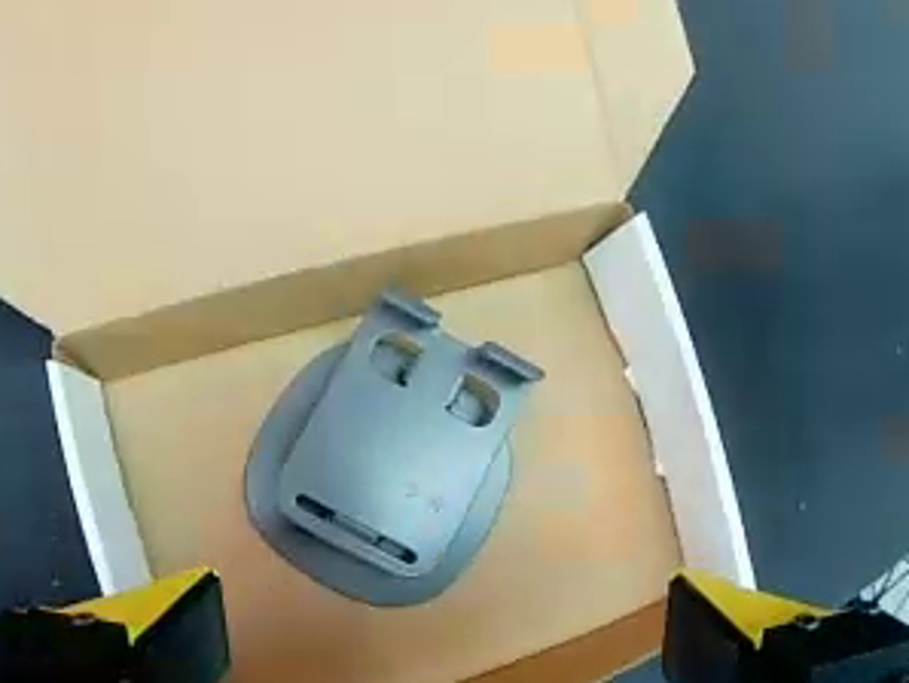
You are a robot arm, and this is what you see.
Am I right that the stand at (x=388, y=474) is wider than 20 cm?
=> No
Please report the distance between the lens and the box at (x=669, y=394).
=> About 21 cm.
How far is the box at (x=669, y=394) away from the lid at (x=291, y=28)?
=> Approximately 17 cm.
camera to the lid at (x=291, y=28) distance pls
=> Roughly 17 cm from the viewpoint.
